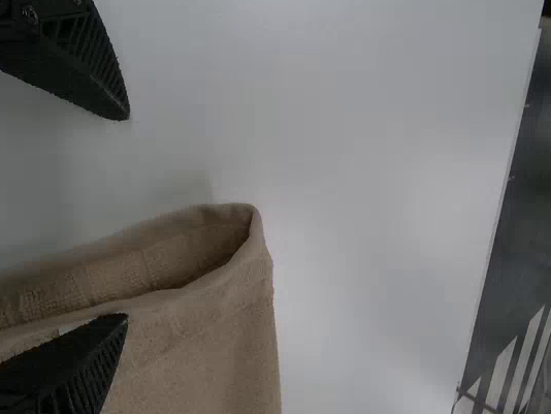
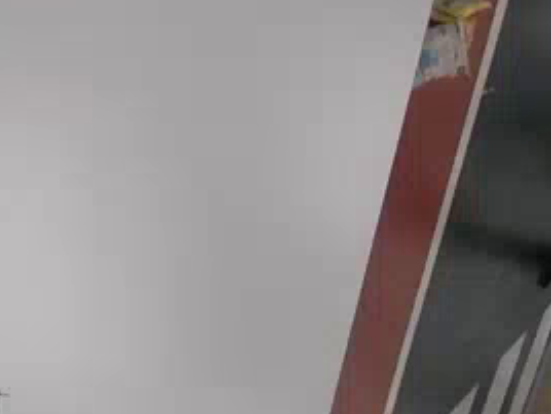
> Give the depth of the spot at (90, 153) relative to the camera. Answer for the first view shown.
0.184 metres
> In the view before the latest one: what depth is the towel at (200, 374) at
0.271 metres
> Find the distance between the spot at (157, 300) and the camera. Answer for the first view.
0.228 metres
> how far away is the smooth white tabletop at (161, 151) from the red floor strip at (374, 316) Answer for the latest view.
3.027 metres
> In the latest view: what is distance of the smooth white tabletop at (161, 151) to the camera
0.394 metres
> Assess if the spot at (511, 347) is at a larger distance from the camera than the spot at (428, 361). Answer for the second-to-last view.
yes
